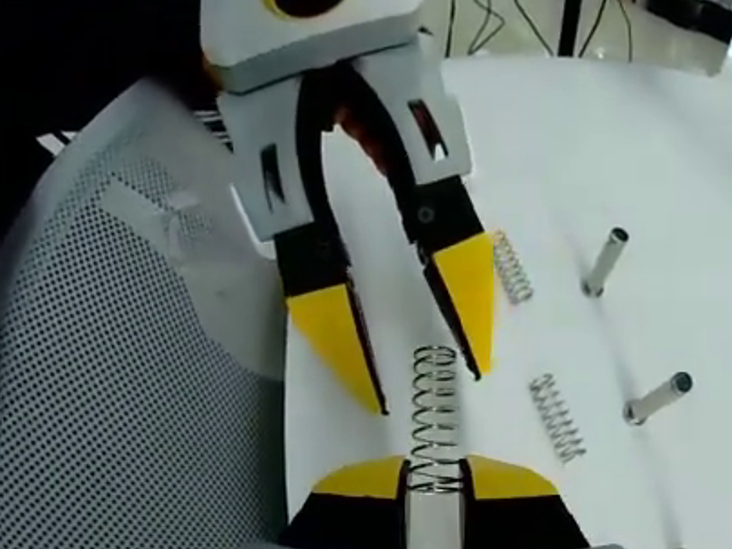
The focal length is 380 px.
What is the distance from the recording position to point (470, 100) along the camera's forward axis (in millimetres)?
389

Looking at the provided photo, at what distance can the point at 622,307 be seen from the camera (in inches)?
8.47

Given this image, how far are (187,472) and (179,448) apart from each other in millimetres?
14

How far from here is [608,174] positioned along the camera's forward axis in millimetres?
291

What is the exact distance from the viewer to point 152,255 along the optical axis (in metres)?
0.208

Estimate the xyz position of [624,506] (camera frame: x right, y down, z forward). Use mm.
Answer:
(136, 127, 145)

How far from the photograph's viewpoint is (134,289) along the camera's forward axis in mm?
192

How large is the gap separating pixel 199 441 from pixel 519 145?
1.159ft

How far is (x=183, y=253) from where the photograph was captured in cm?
23.0

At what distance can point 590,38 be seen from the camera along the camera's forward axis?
2178 millimetres

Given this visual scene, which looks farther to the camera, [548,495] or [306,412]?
[306,412]

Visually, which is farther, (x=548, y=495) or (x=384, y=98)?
(x=384, y=98)

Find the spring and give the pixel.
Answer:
(438,410)

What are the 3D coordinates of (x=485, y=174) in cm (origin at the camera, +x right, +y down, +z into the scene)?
(10.0, -8.8, 31.1)

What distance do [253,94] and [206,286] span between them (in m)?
0.147

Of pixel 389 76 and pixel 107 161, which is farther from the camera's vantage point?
pixel 107 161

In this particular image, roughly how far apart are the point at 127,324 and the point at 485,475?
191 mm

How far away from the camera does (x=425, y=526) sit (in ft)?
0.549
